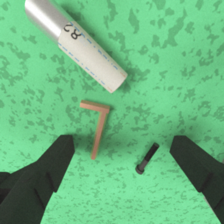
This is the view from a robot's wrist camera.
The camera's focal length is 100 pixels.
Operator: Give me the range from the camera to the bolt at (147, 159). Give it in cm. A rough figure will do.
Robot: 8 cm
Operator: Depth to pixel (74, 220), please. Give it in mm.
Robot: 136 mm
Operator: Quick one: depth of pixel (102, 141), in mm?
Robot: 83 mm
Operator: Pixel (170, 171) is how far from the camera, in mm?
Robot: 98 mm
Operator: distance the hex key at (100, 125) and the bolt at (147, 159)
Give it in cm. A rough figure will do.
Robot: 5 cm
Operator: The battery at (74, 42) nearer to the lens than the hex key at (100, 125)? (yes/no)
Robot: yes
